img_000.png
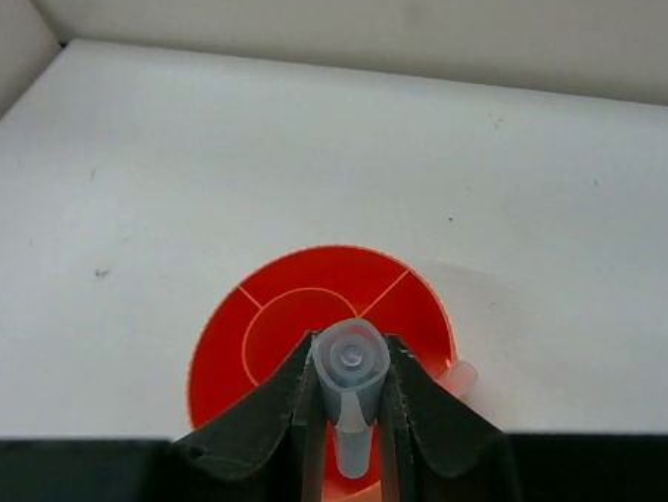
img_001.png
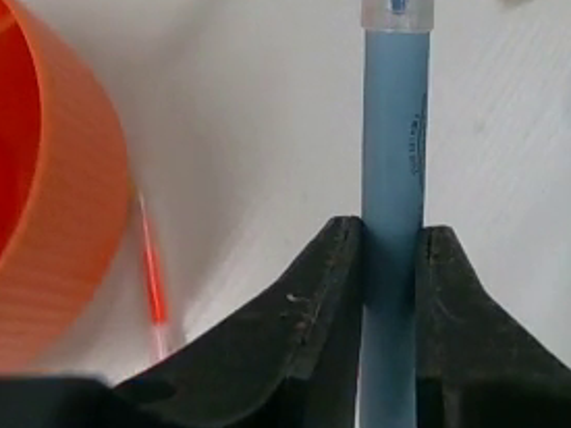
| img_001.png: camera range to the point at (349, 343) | 12.3 cm |
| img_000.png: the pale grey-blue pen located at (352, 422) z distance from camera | 12.9 cm |
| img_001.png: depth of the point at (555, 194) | 30.6 cm |
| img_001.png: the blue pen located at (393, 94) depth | 13.1 cm |
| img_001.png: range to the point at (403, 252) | 13.9 cm |
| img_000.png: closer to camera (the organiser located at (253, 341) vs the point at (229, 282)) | the organiser located at (253, 341) |
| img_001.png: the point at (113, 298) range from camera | 33.2 cm |
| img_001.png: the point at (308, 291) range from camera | 10.9 cm |
